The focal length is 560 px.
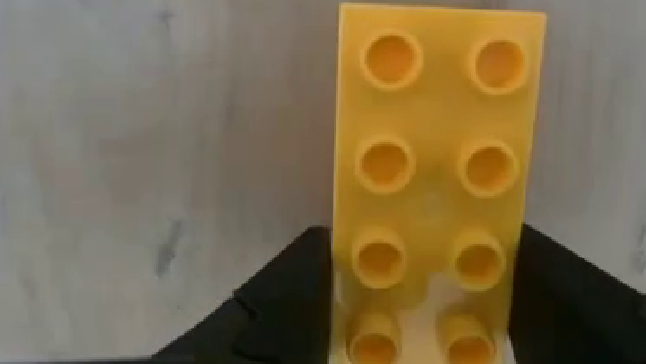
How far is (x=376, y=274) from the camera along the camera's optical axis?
3.59 inches

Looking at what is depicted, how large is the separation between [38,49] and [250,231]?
0.05m

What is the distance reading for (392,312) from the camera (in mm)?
94

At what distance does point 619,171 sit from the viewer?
0.373 ft

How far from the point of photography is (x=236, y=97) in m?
0.11

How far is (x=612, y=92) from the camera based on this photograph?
10.8cm

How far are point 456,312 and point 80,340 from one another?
0.08 m

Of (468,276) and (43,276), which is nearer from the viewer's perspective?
(468,276)

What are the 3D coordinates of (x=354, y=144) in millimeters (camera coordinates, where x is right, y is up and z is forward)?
(5, 6, 87)

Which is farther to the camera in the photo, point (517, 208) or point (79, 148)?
point (79, 148)

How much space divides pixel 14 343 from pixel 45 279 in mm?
17

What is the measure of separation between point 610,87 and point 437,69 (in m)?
0.05

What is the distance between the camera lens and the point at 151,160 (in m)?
0.11

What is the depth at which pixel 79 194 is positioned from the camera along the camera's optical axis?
0.370 feet

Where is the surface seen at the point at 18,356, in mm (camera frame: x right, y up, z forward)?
(-64, -36, 125)

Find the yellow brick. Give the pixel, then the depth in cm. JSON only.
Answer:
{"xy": [433, 210], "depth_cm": 8.9}

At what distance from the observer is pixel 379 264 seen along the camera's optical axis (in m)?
0.09
